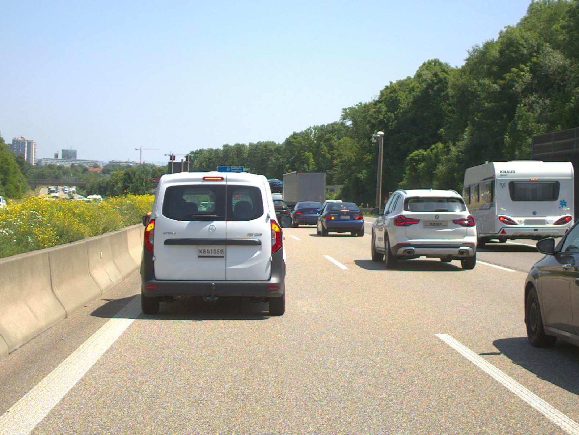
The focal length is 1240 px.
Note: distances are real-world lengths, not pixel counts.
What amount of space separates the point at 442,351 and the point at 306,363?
1.79m

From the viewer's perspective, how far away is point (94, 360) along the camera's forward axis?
11.3 m

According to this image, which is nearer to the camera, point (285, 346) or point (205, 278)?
point (285, 346)

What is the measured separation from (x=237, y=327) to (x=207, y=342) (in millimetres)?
1422

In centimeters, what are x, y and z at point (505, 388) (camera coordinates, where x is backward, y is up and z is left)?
(-998, -136, -173)

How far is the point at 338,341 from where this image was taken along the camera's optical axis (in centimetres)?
1316

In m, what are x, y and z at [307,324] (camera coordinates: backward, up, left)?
(-14.64, -1.26, -0.21)

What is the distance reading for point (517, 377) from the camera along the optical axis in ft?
34.6

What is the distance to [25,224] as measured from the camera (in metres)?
16.6

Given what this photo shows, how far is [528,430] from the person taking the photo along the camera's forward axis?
815cm

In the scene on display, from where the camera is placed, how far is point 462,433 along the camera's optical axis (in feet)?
26.3

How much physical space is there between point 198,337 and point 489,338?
314 centimetres

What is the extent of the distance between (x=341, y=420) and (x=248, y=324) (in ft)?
20.0

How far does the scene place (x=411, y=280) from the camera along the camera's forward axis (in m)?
22.7

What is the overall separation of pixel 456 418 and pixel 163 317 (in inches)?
277

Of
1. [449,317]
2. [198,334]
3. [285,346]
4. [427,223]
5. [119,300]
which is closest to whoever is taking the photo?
[285,346]

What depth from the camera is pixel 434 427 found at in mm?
8281

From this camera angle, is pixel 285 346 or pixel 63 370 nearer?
pixel 63 370

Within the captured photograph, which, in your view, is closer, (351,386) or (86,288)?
(351,386)

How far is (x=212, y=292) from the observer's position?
47.2 ft

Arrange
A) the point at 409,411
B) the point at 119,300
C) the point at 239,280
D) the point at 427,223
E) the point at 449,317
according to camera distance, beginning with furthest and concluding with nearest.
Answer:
1. the point at 427,223
2. the point at 119,300
3. the point at 449,317
4. the point at 239,280
5. the point at 409,411

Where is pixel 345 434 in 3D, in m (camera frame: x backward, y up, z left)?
(-7.96, -1.38, -0.36)

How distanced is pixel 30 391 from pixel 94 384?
0.52 meters
